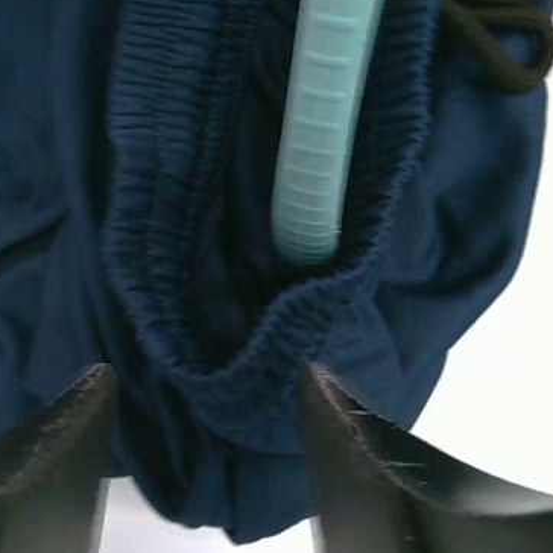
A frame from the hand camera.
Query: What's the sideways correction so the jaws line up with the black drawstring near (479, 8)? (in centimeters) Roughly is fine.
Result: right by 8
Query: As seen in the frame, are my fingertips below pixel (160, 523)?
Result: no
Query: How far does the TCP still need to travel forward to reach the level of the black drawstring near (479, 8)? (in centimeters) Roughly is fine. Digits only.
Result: 10
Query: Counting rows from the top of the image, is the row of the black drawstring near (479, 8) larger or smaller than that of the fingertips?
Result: smaller
